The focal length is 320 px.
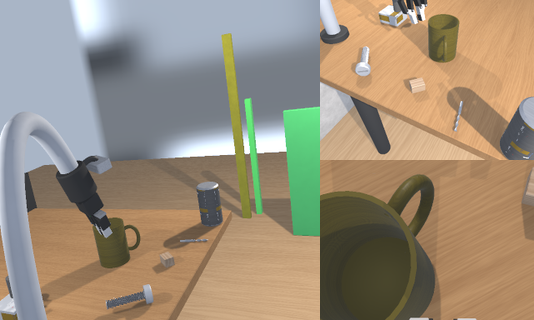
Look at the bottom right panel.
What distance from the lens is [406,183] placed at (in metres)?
0.19

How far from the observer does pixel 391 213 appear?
0.571 ft

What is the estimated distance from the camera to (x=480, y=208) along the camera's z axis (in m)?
0.28

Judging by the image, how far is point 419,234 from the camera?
0.918 ft

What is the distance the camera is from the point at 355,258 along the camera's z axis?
0.28 meters

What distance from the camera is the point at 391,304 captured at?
0.27 m

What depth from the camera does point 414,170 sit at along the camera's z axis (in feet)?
0.96
